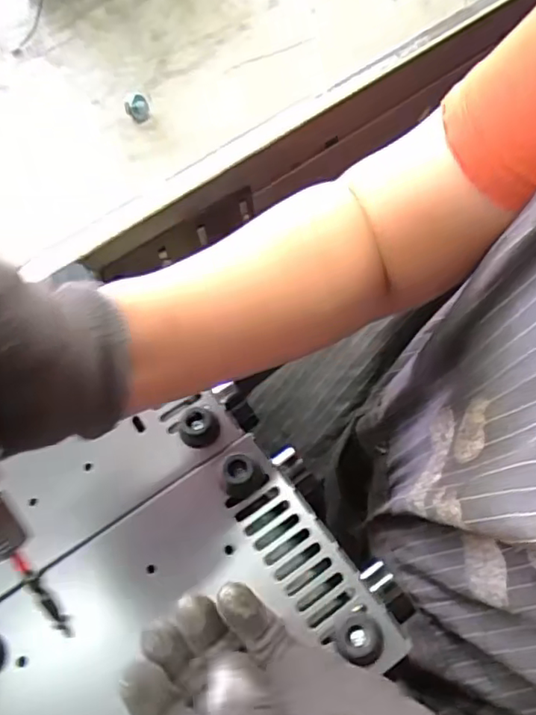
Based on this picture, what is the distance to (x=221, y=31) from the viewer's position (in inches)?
23.00

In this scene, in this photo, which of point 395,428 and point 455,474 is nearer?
point 455,474

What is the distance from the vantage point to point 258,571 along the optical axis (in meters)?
0.31

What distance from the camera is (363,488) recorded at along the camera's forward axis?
1.601ft

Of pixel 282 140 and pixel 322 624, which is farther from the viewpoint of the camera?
pixel 282 140

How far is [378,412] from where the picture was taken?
1.485 ft

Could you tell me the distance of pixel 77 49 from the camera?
1.964 ft

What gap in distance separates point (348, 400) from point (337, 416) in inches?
0.83

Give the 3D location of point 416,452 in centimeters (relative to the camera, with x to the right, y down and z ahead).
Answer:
(10.3, 6.8, 39.6)

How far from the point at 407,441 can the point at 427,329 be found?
94 mm

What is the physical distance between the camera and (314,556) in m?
0.31

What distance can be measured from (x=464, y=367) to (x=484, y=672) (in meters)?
0.19

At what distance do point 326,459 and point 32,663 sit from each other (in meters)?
0.33

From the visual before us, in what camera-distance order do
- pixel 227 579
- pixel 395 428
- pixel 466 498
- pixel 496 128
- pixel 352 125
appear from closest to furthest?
1. pixel 496 128
2. pixel 466 498
3. pixel 227 579
4. pixel 395 428
5. pixel 352 125

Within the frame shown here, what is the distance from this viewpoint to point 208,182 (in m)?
0.49

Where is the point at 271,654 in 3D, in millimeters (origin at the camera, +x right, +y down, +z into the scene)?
(2, 139, 261)

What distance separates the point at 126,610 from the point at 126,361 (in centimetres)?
15.1

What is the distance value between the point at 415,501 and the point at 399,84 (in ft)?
1.29

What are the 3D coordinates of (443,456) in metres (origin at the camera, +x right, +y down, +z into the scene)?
(0.107, 0.062, 0.347)

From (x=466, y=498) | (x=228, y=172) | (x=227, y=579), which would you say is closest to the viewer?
(x=466, y=498)

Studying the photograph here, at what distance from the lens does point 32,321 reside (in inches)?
7.85

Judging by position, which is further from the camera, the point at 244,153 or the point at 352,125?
the point at 352,125

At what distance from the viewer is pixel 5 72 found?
1.958 ft
